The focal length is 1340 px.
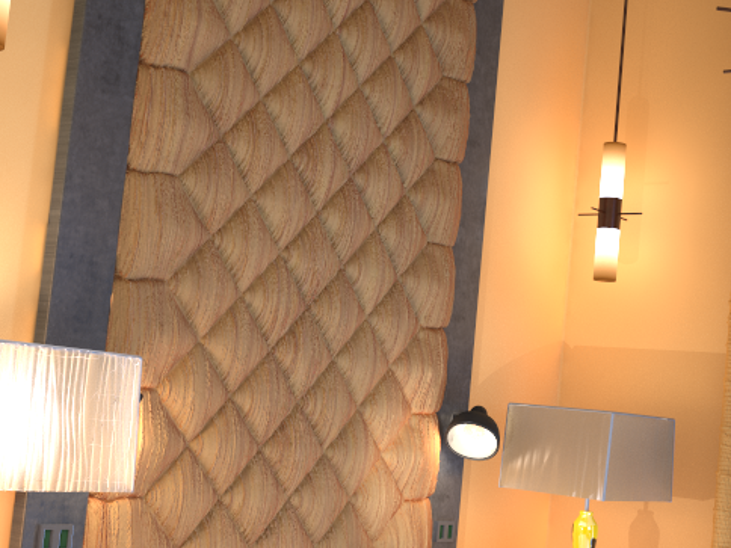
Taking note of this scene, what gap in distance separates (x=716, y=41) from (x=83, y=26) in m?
2.72

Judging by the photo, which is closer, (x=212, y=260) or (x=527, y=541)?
(x=212, y=260)

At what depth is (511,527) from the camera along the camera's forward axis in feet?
16.9

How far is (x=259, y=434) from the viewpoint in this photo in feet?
13.0

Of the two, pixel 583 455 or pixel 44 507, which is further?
pixel 583 455

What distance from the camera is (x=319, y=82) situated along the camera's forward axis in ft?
13.5

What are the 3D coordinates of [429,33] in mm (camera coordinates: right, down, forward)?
(220, -823, 4590)

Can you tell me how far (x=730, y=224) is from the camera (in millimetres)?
5048

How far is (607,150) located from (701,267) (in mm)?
570

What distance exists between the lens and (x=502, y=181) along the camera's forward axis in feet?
16.6

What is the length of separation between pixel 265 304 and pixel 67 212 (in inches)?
29.2

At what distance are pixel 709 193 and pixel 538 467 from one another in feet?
4.27

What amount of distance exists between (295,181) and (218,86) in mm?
414

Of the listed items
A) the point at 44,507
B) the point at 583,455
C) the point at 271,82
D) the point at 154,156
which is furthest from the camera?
the point at 583,455

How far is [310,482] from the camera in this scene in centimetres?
412

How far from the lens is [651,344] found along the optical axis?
5182 millimetres

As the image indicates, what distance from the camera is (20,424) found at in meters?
2.68

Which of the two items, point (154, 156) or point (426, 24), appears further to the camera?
point (426, 24)

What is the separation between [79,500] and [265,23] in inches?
58.1

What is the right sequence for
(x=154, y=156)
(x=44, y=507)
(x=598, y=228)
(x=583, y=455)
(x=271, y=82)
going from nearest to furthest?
(x=44, y=507) → (x=154, y=156) → (x=271, y=82) → (x=583, y=455) → (x=598, y=228)

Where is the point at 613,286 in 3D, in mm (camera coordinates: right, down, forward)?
(984, 48, 5320)

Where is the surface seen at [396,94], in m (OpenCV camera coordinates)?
(0.10, -0.59, 4.40)

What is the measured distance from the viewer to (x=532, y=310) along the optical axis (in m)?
5.25
